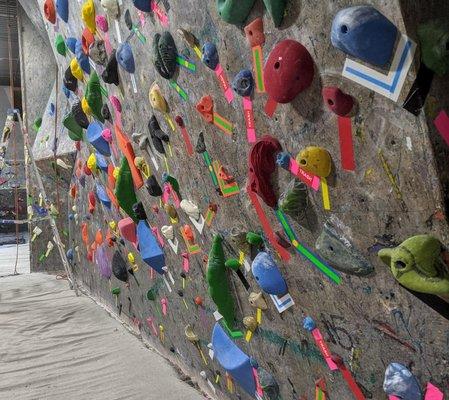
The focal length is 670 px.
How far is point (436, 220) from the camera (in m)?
2.171
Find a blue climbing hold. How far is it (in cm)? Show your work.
Pixel: (233, 359)
Endpoints: (214, 326), (254, 392)
Size in pixels = √((254 − 214)² + (392 − 326)²) = 77 px
True size ≈ 40.8 cm
Depth = focal length × true size / size in pixels = 670 × 40.8 / 77 = 355.0 cm
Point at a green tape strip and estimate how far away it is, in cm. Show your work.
Pixel: (306, 250)
Endpoints: (276, 210), (337, 284)
Size in pixels = √((337 − 276)² + (284 − 210)²) = 96 px
True size ≈ 38.5 cm
Depth = focal length × true size / size in pixels = 670 × 38.5 / 96 = 268.7 cm
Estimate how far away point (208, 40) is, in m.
2.885
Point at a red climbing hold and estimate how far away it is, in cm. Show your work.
Pixel: (263, 168)
Endpoints: (264, 136), (265, 203)
Size in pixels = √((265 − 264)² + (203 − 136)²) = 67 px
True size ≈ 27.5 cm
Depth = focal length × true size / size in pixels = 670 × 27.5 / 67 = 275.0 cm
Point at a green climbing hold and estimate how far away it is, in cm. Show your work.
Pixel: (220, 282)
Endpoints: (214, 236), (229, 328)
Size in pixels = √((229 − 214)² + (328 − 236)²) = 93 px
True size ≈ 47.7 cm
Depth = focal length × true size / size in pixels = 670 × 47.7 / 93 = 343.6 cm
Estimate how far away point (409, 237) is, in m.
2.255
